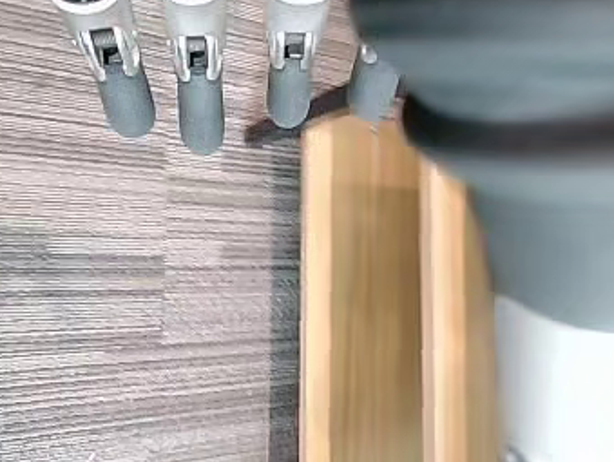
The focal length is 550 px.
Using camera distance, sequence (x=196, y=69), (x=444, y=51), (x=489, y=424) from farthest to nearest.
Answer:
(x=489, y=424) > (x=196, y=69) > (x=444, y=51)

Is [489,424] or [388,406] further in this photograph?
[388,406]

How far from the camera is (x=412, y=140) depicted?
3.14 inches

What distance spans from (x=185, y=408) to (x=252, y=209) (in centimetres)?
24.0

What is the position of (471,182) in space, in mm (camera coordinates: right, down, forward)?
(21, -6, 75)

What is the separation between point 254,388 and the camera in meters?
0.645

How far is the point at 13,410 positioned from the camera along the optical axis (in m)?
0.488

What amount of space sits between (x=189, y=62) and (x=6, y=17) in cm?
45.8

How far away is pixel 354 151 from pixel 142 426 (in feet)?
1.212

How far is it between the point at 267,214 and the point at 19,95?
0.307 metres

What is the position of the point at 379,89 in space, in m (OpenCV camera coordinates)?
(0.019, -0.038, 0.149)

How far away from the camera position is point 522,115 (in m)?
0.065

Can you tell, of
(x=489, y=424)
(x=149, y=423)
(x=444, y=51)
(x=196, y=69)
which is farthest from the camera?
(x=149, y=423)

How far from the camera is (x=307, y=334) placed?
0.577m

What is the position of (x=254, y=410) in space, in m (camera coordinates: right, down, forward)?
(-0.063, 0.211, 0.644)

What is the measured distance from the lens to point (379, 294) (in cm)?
61.1

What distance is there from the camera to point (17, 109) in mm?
491

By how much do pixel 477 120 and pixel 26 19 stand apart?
1.818ft

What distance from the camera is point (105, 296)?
0.543m

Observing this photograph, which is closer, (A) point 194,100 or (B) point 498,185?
(B) point 498,185

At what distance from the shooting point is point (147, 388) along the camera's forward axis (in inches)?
22.35

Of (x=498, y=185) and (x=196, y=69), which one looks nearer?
(x=498, y=185)

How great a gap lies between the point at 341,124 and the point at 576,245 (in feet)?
1.745
